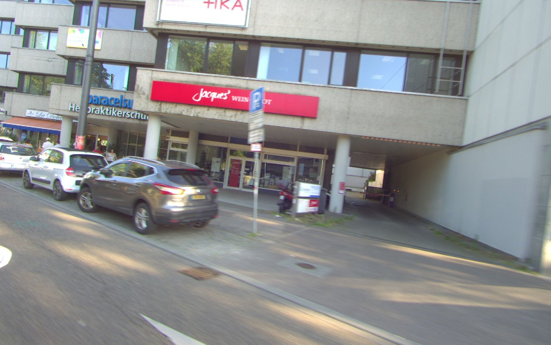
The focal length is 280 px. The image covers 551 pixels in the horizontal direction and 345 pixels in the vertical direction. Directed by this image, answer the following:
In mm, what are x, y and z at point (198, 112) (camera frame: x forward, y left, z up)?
(13304, 3663, 3036)

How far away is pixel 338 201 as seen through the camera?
515 inches

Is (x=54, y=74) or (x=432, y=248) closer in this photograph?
(x=432, y=248)

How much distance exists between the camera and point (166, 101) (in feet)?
43.9

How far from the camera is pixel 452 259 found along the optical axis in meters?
7.00

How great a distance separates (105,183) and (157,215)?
7.08ft

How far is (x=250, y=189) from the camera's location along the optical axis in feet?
71.9

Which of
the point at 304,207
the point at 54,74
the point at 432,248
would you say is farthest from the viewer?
the point at 54,74

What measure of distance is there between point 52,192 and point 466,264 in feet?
42.4

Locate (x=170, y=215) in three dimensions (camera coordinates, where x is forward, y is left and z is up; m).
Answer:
(5.85, 2.20, -0.70)

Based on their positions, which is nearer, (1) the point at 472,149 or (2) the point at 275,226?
(2) the point at 275,226

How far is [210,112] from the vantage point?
43.5ft

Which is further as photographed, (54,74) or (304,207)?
(54,74)

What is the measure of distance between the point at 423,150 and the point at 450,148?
190 cm

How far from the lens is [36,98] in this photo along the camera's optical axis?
2506 cm

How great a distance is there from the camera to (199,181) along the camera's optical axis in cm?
660

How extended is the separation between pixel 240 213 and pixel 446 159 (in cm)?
968

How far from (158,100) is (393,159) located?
50.8 feet

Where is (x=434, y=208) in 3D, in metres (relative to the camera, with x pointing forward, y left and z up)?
(13.82, -7.67, -1.33)

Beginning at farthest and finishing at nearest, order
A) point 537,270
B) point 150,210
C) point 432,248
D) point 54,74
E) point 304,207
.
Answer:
point 54,74, point 304,207, point 432,248, point 537,270, point 150,210

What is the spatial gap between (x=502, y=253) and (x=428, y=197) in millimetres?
7500

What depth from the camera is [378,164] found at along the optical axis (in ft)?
83.5

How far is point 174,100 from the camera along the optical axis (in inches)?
525
